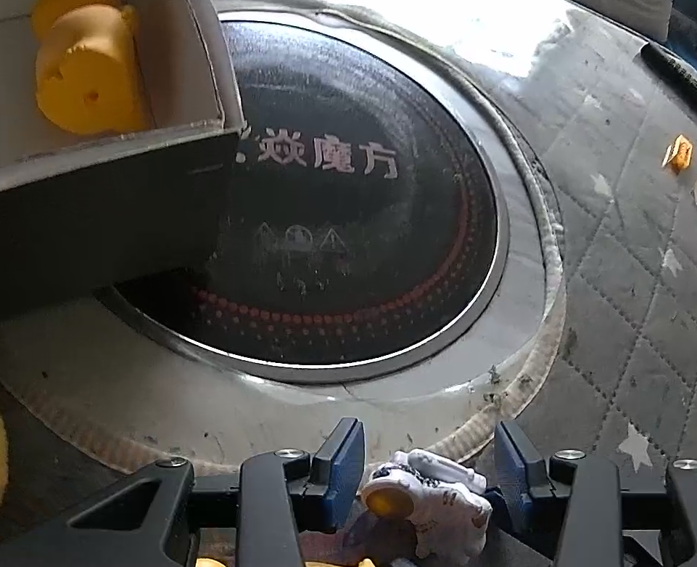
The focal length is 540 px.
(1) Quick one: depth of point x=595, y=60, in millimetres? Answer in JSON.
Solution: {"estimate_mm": 468}
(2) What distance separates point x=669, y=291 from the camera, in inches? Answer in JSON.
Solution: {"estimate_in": 12.0}
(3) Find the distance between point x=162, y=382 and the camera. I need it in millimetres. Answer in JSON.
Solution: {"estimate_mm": 180}
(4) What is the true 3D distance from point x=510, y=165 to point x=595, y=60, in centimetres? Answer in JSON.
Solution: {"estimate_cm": 25.8}
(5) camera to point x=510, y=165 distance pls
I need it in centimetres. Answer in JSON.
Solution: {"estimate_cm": 31.7}
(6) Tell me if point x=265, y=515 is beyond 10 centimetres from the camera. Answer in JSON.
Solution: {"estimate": false}
